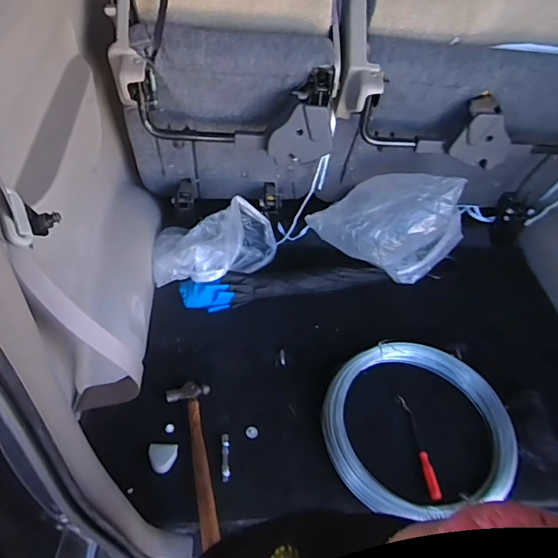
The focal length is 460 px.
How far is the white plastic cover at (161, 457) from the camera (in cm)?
94.4
